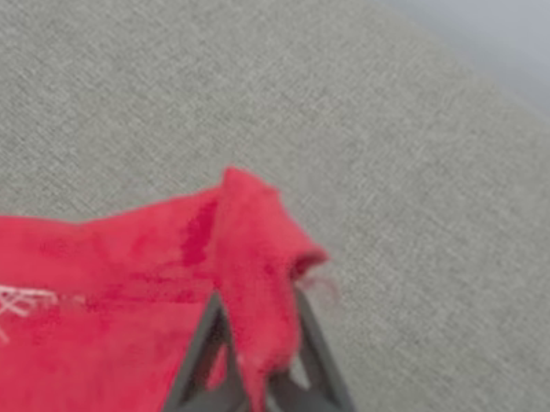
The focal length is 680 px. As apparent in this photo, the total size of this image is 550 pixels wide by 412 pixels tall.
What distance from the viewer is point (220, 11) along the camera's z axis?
309mm

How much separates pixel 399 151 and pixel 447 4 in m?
0.238

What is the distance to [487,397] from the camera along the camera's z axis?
235mm

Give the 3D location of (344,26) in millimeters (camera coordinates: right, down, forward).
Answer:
(32, -84, 327)

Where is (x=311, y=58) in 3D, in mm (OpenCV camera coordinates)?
(16, -66, 307)

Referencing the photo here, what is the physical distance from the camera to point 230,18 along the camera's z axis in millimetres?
308

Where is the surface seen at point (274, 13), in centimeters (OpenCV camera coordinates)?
(-0.1, -8.9, 31.8)

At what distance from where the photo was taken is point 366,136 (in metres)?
0.288

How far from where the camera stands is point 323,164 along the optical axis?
0.273m

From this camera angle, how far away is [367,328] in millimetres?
238

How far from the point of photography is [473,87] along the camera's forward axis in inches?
12.89

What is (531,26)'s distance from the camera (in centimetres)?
45.5

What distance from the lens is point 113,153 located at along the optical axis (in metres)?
0.254
